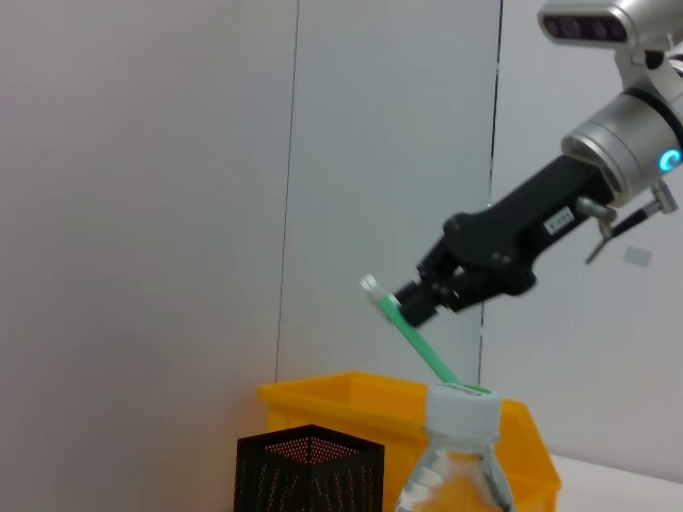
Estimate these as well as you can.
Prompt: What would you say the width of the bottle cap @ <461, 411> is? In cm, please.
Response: 2.2

